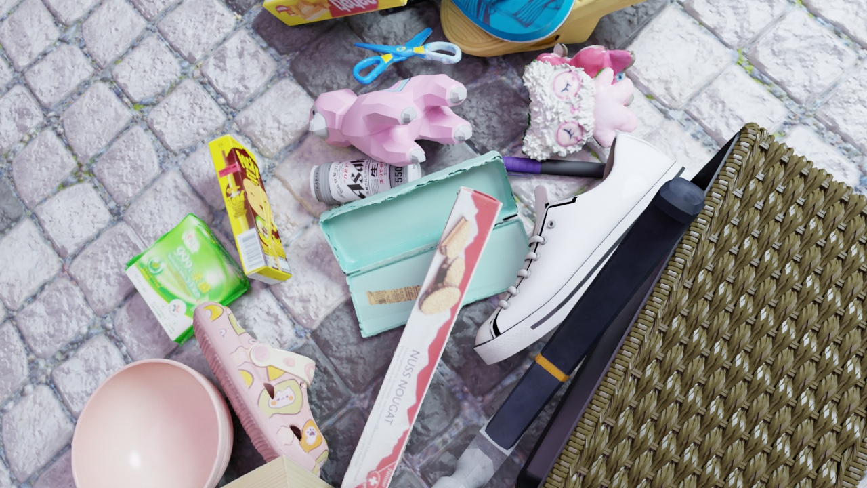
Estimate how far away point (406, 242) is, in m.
0.579
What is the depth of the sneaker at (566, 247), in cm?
55.2
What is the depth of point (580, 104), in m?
0.561
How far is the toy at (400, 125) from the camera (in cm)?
61.7
